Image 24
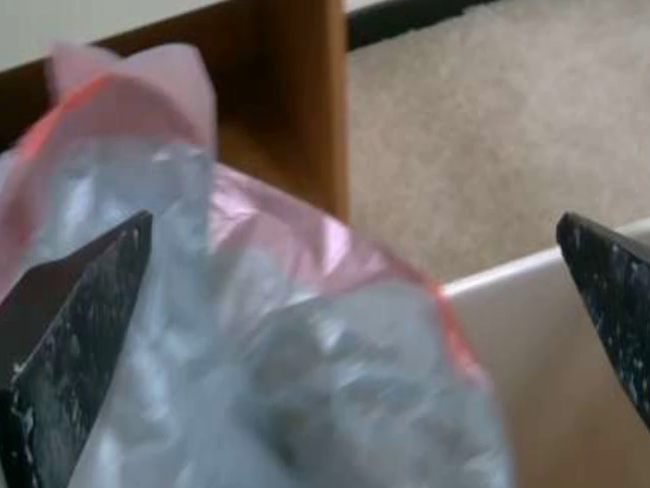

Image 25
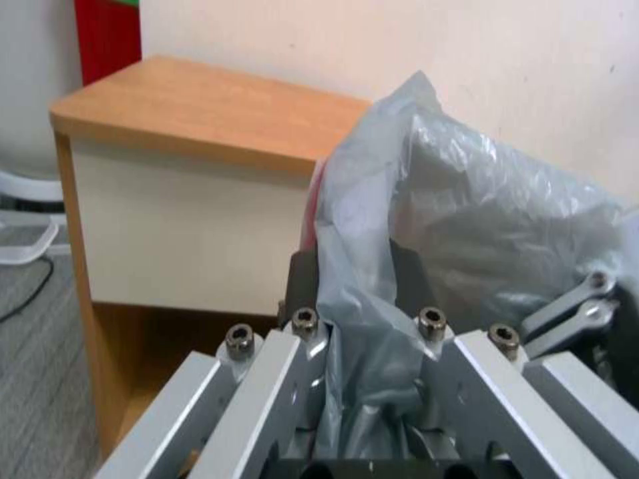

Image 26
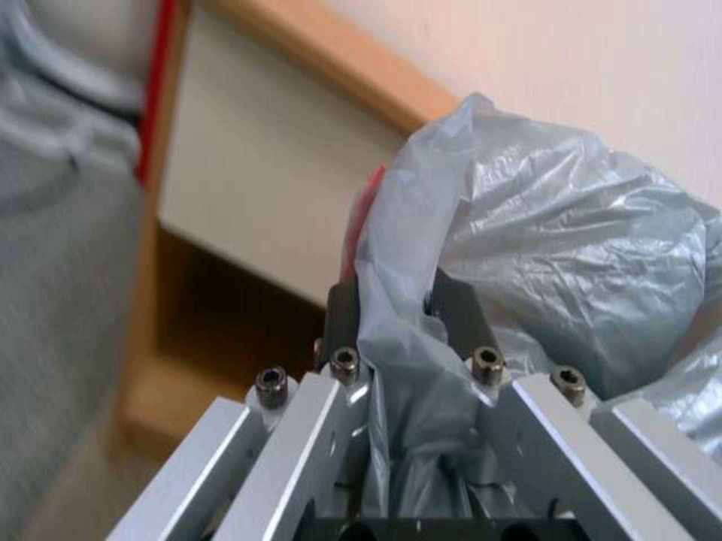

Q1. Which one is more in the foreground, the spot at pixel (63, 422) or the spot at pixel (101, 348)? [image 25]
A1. Pretty sure it's the spot at pixel (101, 348).

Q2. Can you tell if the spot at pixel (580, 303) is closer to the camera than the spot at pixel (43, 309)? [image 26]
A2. Yes

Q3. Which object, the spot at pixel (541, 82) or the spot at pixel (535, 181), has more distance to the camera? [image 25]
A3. The more distant is the spot at pixel (541, 82).

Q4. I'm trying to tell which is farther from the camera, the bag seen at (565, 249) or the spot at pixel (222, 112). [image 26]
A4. the spot at pixel (222, 112)

